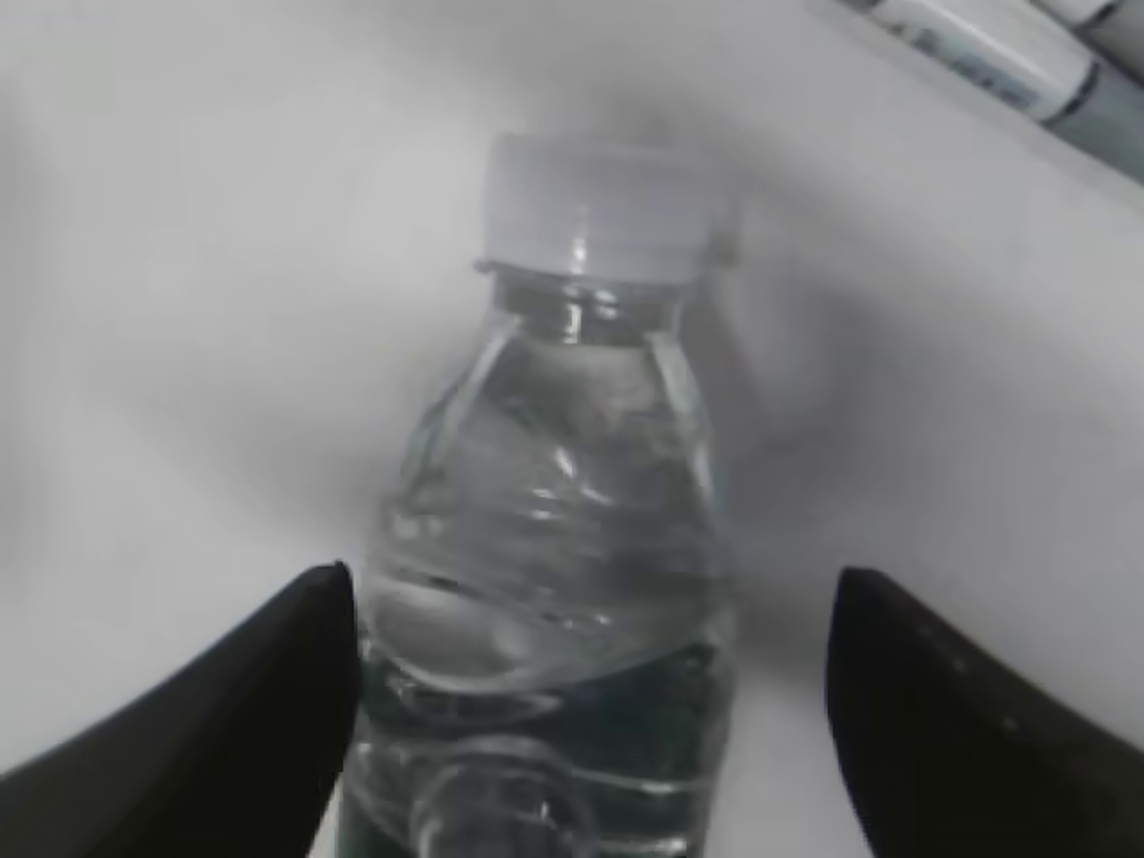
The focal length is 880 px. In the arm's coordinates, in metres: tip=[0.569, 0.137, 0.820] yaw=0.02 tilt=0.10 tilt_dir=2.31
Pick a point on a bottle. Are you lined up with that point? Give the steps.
Bottle: pixel (556, 538)
Going straight down, the gripper lands at: (598, 586)
Gap right in the picture ≈ -0.007 m
Gap up in the picture ≈ 0.007 m
Picture right, in the arm's axes = (cos(yaw), sin(yaw)) = (cos(0.02), sin(0.02)) = (1.000, 0.020)
Picture up, in the arm's axes = (-sin(yaw), cos(yaw)) = (-0.020, 1.000)
Move = gap right × picture right + gap up × picture up = -0.007 × (1.000, 0.020) + 0.007 × (-0.020, 1.000) = (-0.007, 0.007) m
Target = tip + move = (0.569, 0.137) + (-0.007, 0.007) = (0.562, 0.144) m
Distance to move = √((-0.007)² + 0.007²) = 0.010 m
Lined up (within 0.02 m)? 0.010 < 0.02, so yes
